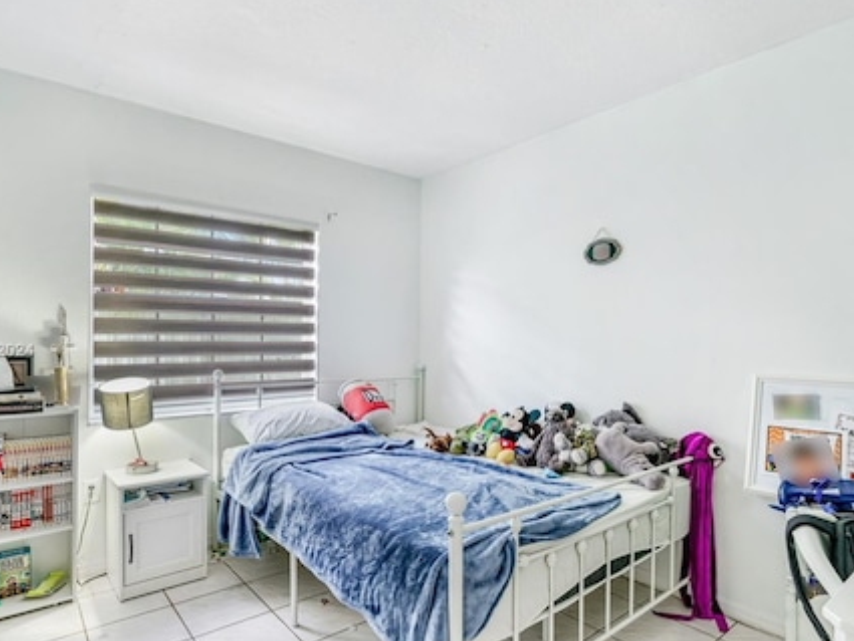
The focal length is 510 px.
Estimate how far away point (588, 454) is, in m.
2.627
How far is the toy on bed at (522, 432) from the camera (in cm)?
303.5
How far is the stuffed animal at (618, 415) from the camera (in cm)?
283.0
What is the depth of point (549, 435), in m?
2.756
